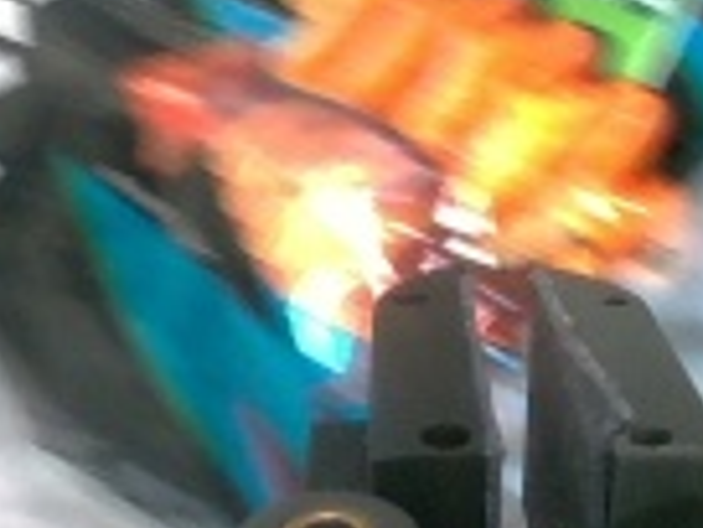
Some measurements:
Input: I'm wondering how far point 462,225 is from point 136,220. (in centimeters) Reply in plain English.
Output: Measured point to point, point 136,220 and point 462,225 are 5.0 cm apart.
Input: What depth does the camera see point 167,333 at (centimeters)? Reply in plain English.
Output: Point 167,333 is at a depth of 17.2 cm.
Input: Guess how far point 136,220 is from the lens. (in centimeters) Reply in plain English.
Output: From the viewpoint of this photo, point 136,220 is 17.4 cm away.
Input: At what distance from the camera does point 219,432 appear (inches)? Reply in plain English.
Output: The distance from the camera to point 219,432 is 6.6 in.
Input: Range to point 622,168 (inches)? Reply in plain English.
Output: Point 622,168 appears at a camera distance of 6.9 in.
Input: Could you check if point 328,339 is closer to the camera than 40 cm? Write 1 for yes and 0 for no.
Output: 1
